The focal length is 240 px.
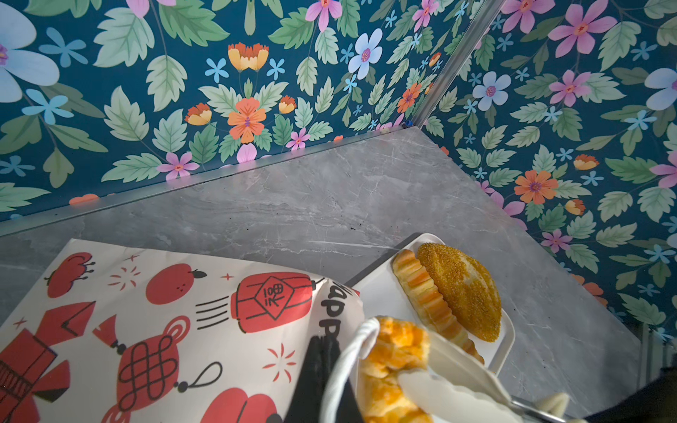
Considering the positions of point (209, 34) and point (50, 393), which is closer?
point (50, 393)

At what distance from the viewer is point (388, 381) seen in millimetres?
189

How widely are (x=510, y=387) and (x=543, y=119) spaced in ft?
1.864

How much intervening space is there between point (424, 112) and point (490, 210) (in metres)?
0.355

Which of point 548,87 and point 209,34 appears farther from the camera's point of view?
point 548,87

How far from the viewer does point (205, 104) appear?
0.360 m

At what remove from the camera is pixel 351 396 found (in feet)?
0.209

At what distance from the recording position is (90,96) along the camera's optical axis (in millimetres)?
276

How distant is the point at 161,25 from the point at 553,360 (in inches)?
29.89

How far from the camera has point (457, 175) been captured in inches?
26.41

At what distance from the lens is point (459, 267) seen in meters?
0.399

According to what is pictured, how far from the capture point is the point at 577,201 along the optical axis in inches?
22.61

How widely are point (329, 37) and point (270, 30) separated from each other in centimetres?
11.2

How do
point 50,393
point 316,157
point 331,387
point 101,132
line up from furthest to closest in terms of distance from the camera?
1. point 316,157
2. point 101,132
3. point 50,393
4. point 331,387

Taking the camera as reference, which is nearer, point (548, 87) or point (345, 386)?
point (345, 386)

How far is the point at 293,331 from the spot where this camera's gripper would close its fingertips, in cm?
10.3

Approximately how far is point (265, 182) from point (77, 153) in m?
0.254

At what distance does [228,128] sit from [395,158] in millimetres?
411

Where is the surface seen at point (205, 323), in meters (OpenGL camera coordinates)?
(-0.098, -0.084, -0.194)

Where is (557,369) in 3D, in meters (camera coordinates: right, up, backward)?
(0.409, -0.254, -0.413)

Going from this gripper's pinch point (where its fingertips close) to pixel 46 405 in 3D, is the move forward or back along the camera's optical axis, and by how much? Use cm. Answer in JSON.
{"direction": "forward", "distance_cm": 7.7}

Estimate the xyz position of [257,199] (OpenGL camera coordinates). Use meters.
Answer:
(-0.121, 0.025, -0.423)

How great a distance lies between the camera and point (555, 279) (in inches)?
21.46

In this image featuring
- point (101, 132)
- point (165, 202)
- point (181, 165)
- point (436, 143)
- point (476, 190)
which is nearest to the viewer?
point (101, 132)

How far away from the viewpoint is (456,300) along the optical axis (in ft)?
1.266

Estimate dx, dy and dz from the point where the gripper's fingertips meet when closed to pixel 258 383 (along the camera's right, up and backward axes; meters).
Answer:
(-0.047, -0.064, -0.077)

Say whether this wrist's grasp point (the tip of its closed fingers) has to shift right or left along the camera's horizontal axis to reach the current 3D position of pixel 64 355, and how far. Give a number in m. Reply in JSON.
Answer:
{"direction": "left", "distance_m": 0.209}
